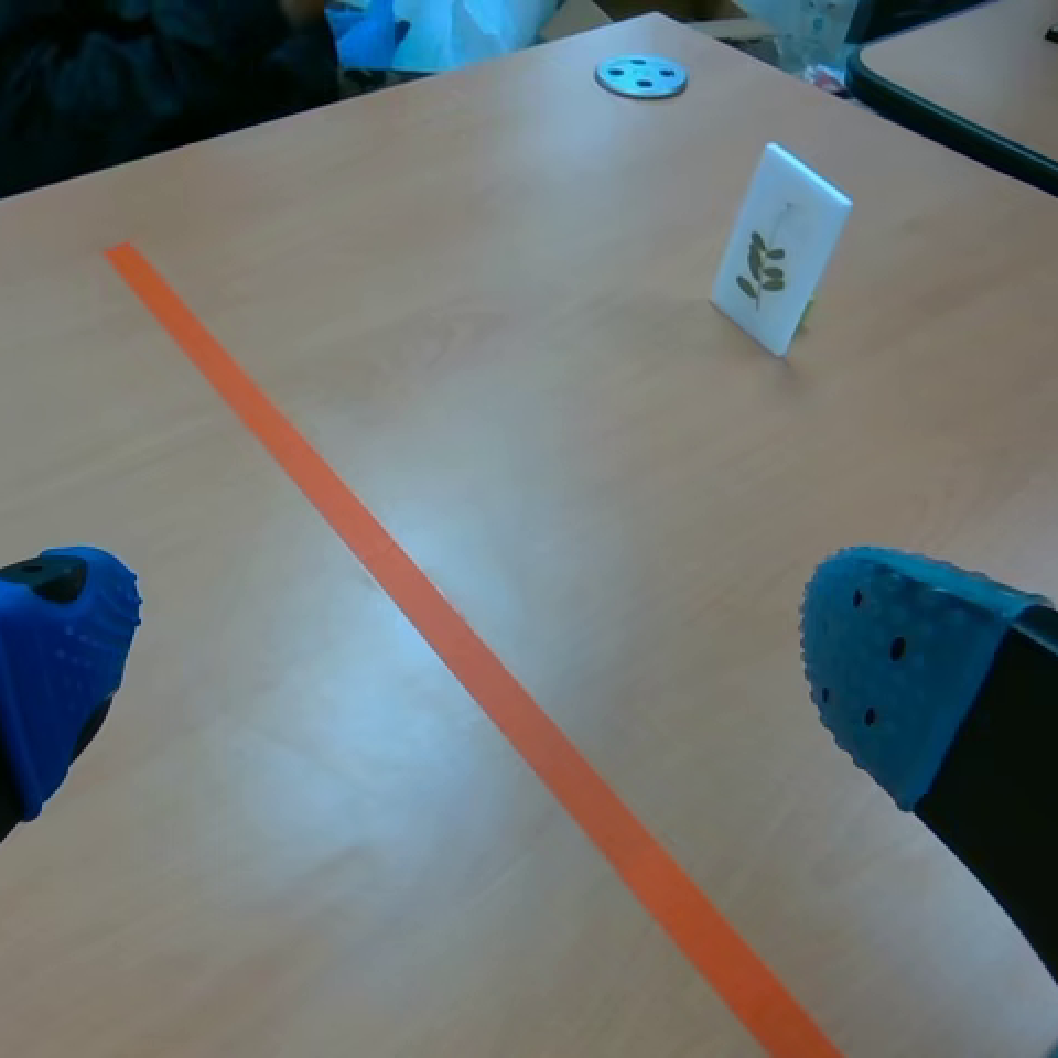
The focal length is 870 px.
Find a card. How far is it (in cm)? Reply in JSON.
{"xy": [794, 214], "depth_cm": 44.7}
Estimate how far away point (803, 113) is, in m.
0.635
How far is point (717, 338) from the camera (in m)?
0.480
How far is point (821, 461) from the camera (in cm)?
42.6
